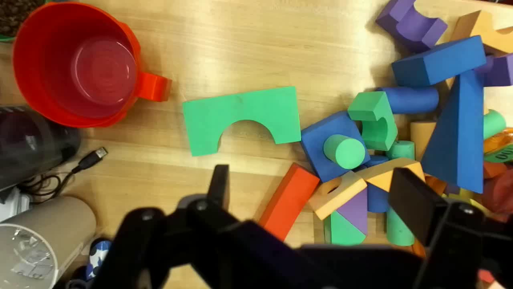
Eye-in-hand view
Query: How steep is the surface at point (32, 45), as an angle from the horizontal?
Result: 80 deg.
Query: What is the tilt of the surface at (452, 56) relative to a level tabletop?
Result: 4 deg.
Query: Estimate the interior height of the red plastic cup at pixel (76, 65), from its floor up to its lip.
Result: 8 centimetres.
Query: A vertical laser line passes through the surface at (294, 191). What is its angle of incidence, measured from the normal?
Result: 2 deg.
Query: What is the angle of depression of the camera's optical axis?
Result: 80 deg.
